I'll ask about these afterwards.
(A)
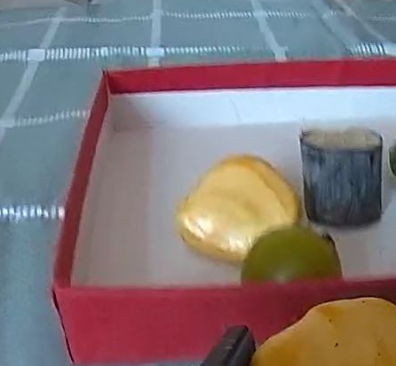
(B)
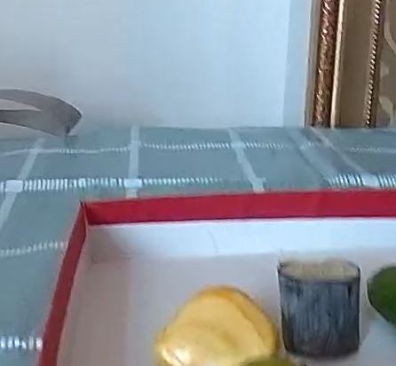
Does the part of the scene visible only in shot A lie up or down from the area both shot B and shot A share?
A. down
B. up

A

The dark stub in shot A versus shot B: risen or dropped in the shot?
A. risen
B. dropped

A

